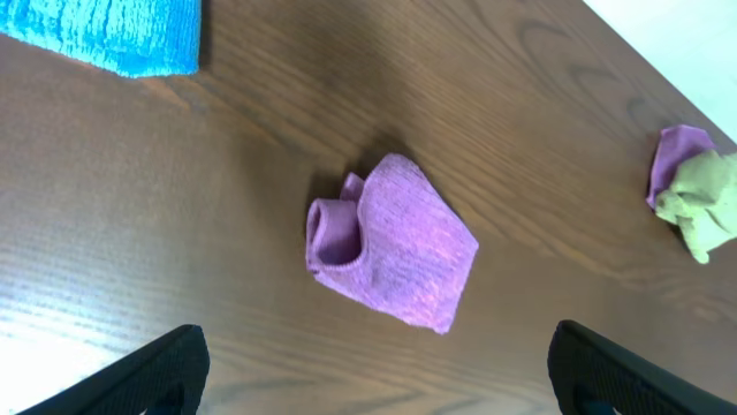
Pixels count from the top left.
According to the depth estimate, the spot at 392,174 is 11.8 in from the camera.
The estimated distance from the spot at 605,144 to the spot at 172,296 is 22.0 in.
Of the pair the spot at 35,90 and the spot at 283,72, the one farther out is the spot at 283,72.
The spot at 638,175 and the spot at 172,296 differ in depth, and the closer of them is the spot at 172,296.
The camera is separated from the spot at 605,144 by 20.6 in.
